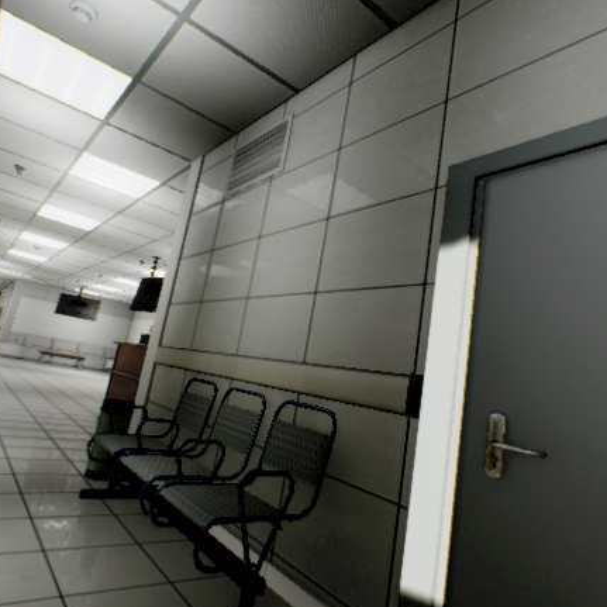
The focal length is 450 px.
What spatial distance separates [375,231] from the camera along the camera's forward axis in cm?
247

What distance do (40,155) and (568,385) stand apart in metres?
6.31

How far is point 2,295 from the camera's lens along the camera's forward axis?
82.9 feet

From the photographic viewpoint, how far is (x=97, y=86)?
3.93 metres

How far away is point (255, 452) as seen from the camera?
2.86m

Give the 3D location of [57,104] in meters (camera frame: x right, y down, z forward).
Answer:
(-2.41, -1.95, 4.36)

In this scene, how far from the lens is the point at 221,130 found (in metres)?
4.30

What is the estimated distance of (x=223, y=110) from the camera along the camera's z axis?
3960mm

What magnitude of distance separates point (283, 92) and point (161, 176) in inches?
106

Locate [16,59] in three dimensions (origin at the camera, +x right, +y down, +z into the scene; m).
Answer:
(-2.42, -2.06, 3.74)

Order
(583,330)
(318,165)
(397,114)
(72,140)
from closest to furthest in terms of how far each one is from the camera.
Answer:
(583,330), (397,114), (318,165), (72,140)

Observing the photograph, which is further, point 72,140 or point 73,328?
point 73,328

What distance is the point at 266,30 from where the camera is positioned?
9.63 feet

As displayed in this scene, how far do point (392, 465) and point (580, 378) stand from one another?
0.88 m

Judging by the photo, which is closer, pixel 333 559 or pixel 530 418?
pixel 530 418

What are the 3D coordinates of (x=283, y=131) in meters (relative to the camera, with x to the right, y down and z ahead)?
(-0.16, -1.38, 3.56)

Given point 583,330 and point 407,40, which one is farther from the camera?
point 407,40

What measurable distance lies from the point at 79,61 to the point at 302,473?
3.61 metres

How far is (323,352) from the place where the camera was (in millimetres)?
2576

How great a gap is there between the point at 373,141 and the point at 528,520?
6.80ft

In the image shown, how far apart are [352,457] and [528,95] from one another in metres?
1.83

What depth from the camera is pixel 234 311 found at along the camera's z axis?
3.52m

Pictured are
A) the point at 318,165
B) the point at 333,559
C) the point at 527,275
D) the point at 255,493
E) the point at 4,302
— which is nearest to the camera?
the point at 527,275
